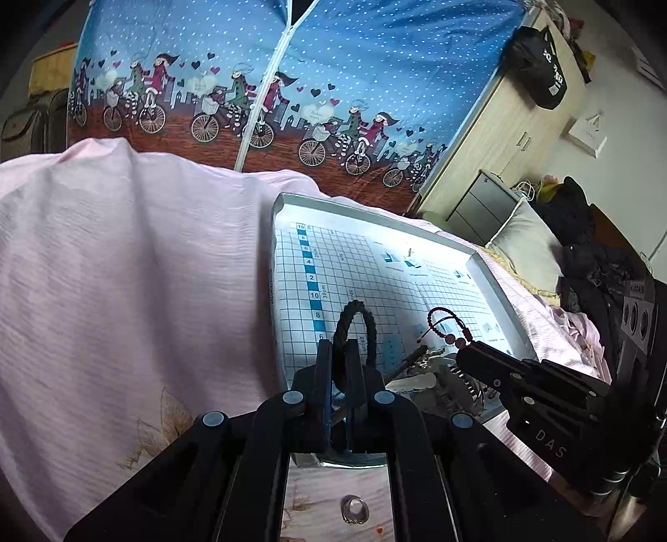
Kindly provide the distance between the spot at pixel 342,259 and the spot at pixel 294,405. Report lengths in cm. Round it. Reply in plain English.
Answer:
Straight-line distance, the spot at pixel 342,259 to the spot at pixel 294,405: 20 centimeters.
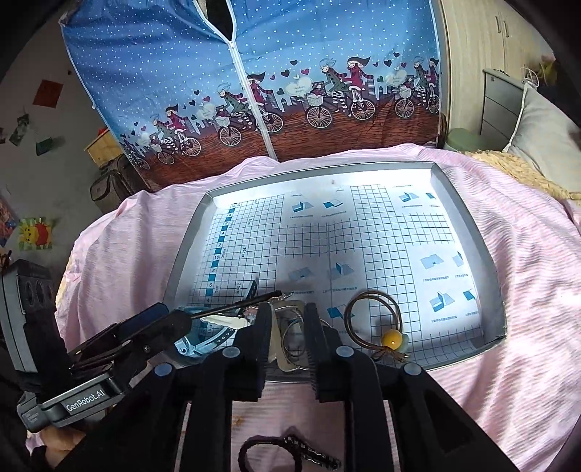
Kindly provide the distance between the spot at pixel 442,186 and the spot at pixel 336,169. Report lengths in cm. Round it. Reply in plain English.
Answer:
Straight-line distance, the spot at pixel 442,186 to the spot at pixel 336,169: 15 centimeters.
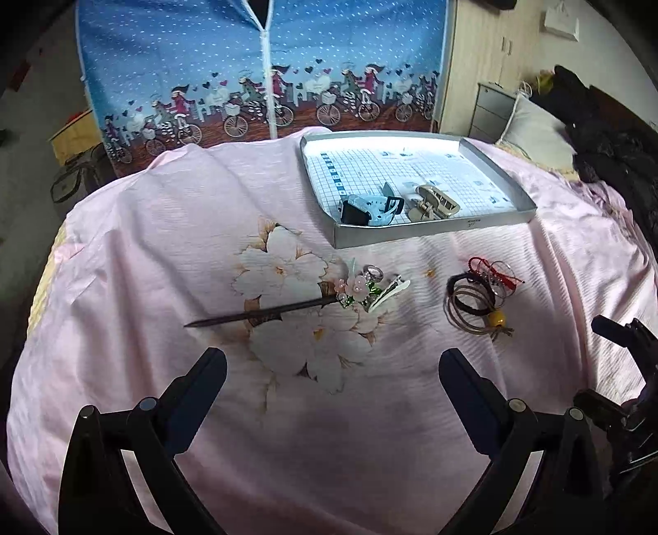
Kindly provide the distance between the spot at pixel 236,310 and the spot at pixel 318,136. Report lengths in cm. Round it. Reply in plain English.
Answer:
Straight-line distance, the spot at pixel 236,310 to the spot at pixel 318,136: 34 centimeters.
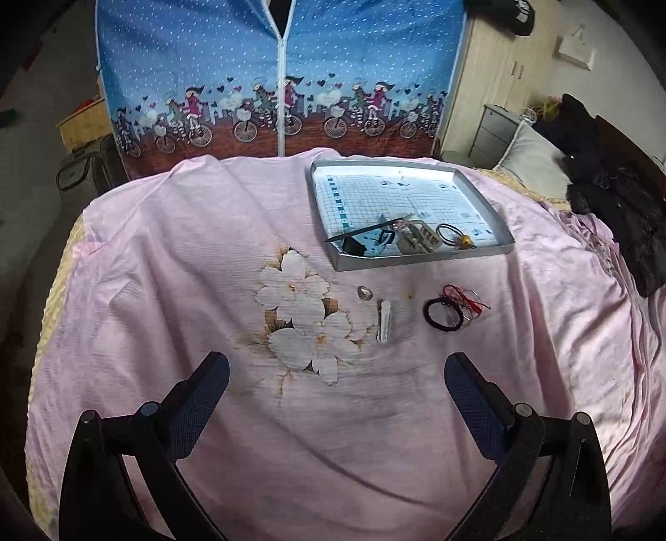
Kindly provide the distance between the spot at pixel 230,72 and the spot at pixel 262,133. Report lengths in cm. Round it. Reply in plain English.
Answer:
Straight-line distance, the spot at pixel 230,72 to the spot at pixel 262,133: 31 centimeters.
